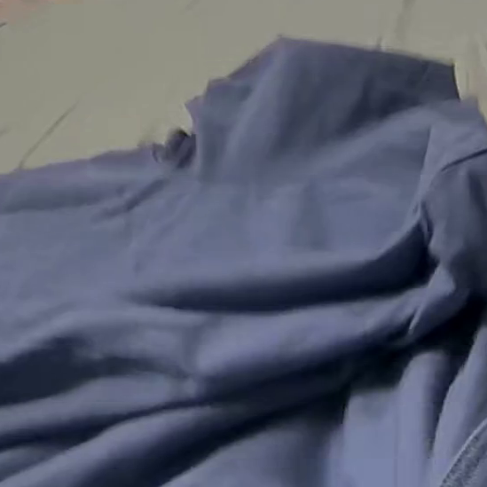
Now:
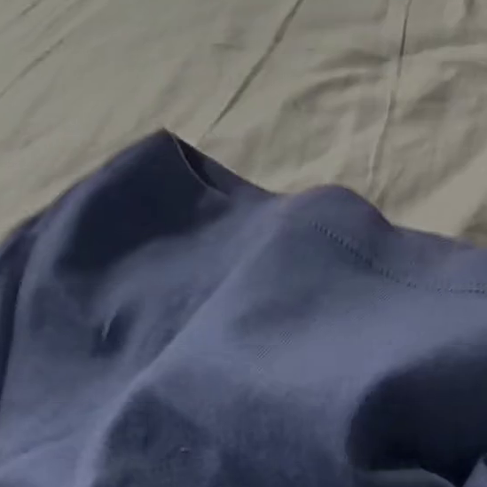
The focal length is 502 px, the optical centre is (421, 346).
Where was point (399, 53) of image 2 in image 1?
hidden
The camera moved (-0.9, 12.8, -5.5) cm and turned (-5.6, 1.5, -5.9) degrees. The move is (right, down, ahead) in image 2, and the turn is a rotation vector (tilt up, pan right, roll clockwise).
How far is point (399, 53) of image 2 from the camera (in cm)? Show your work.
In image 1: hidden, so can't triangulate
Depth by eye ≈ 25.5 cm
